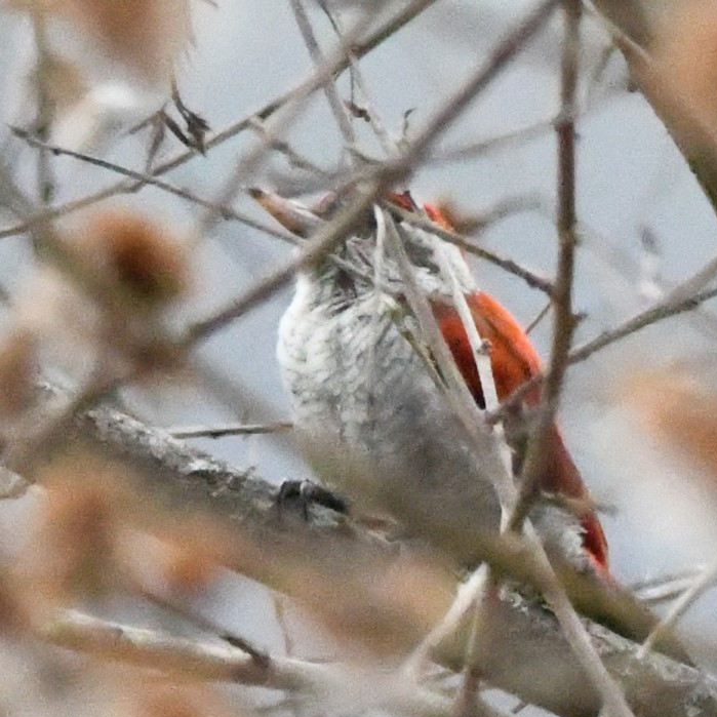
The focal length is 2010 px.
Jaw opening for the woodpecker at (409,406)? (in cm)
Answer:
4.9
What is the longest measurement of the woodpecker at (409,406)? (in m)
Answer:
0.125
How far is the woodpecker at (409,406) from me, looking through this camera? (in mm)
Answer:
394
